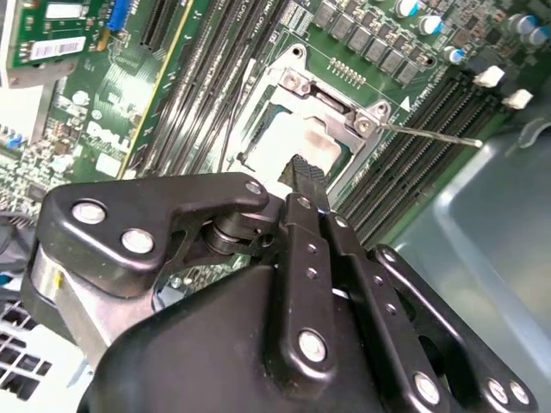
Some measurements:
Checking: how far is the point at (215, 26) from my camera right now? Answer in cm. Approximately 17.0 cm
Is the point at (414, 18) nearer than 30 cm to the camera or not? Yes
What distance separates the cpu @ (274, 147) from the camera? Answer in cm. Approximately 19.4 cm
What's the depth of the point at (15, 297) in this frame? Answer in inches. Approximately 10.1 in
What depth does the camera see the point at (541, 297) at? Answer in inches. Approximately 5.2 in
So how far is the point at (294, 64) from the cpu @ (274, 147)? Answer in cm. Approximately 4.5 cm
